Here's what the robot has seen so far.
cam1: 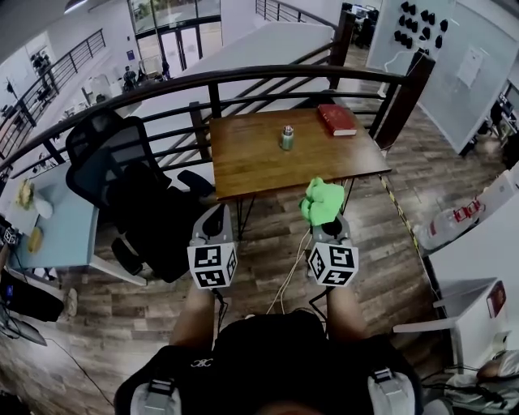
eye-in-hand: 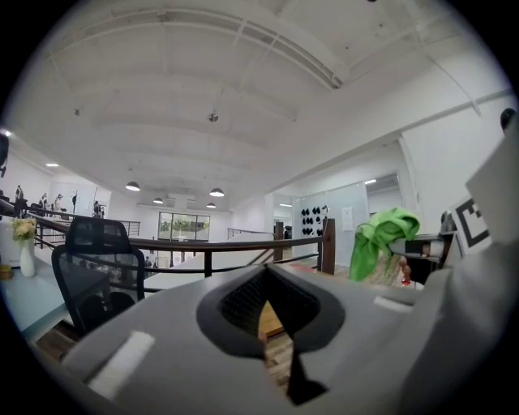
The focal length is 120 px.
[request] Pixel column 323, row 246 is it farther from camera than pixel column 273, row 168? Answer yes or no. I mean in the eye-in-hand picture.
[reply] no
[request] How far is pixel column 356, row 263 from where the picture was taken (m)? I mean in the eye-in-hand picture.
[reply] ~0.20 m
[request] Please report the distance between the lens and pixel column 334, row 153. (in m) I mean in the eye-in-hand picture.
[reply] ~1.59 m
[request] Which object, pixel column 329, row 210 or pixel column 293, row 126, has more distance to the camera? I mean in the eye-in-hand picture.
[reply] pixel column 329, row 210
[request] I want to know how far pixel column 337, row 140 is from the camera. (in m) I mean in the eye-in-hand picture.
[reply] ~1.53 m
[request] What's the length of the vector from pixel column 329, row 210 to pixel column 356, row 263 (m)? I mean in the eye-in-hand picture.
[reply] ~3.90 m
